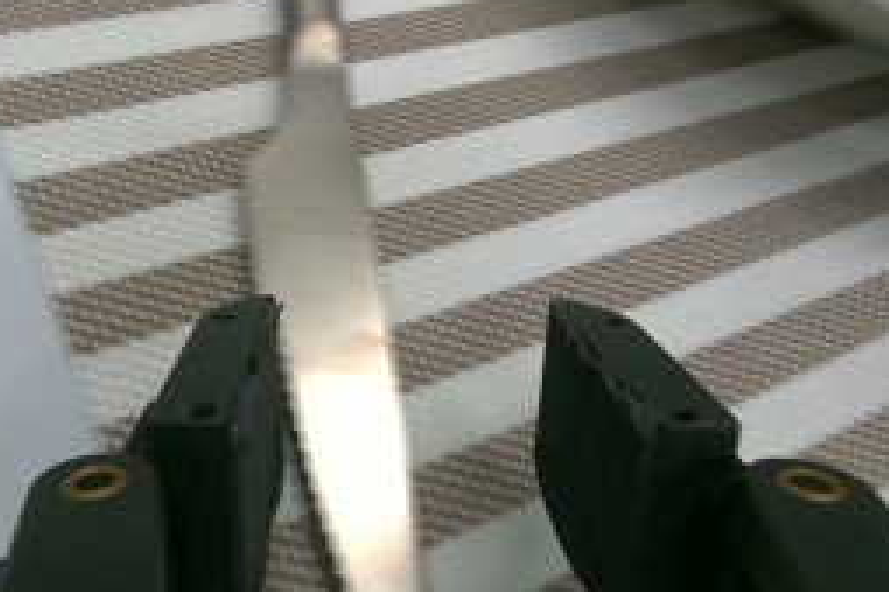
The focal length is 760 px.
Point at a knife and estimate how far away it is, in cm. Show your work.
Pixel: (306, 176)
Edges: (292, 385), (392, 369)
Size in the image = √((392 - 292)² + (385 - 369)²) = 101 px
Real size ≈ 1.6 cm
Distance = focal length × real size / size in the image = 760 × 1.6 / 101 = 12.0 cm
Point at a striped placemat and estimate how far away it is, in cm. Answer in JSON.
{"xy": [824, 201], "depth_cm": 15.6}
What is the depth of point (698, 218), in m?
0.147
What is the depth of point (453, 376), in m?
0.122
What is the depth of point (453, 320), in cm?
12.6
